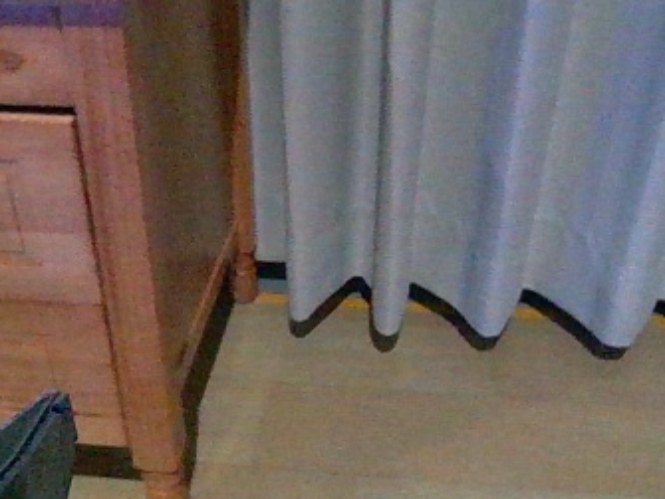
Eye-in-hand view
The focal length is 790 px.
<question>In the actual world, the point at (445, 474) is how far from the point at (219, 24)? I need it in cm. Leave out the unit.</question>
<answer>49.7</answer>
<question>In the actual world, the point at (548, 496) is how far from the point at (241, 249)? I need it in cm. Leave out the unit.</question>
<answer>46.0</answer>
<question>In the actual world, the point at (0, 323) is how far from the point at (405, 154)? I need it in cm. Leave out the unit.</question>
<answer>43.6</answer>
<question>Quick one: depth of the point at (241, 249)? I need it in cm. Leave out the unit.</question>
<answer>99.3</answer>
<question>Is the point at (548, 496) nearer than 200 cm to the camera or not?</question>
<answer>yes</answer>
<question>Please tell me the depth of the point at (132, 185) as seen from the camera. I need it in cm. Leave out the unit.</question>
<answer>50.6</answer>
<question>Would the point at (0, 323) be more than 90 cm from the camera in this shot?</question>
<answer>no</answer>
<question>Along the viewing direction, how far away is the point at (405, 154)? I need it in cm. Leave out the unit.</question>
<answer>83.0</answer>
